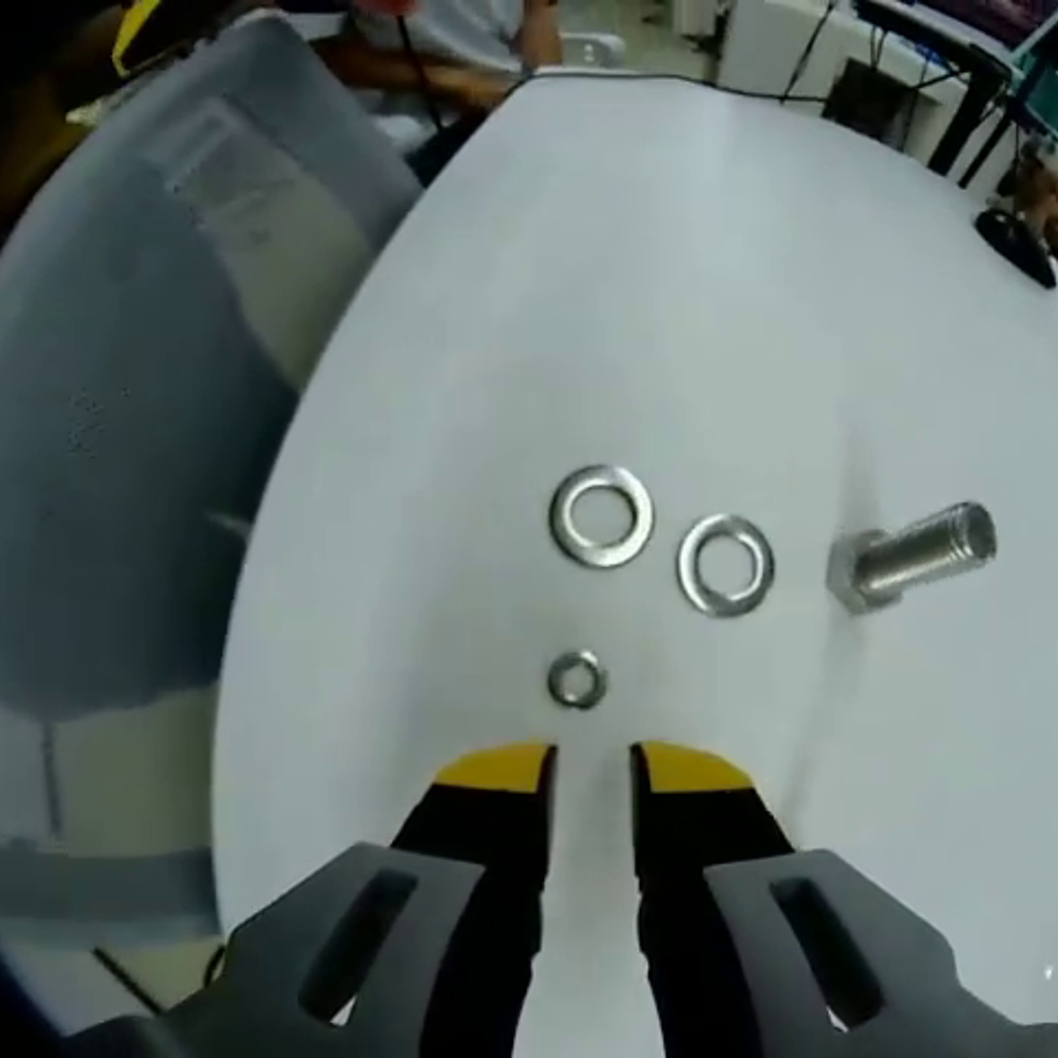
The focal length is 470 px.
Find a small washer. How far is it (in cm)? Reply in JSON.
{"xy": [576, 679], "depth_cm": 14.6}
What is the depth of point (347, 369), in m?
0.174
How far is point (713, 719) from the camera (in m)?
0.143
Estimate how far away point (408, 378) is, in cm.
17.2
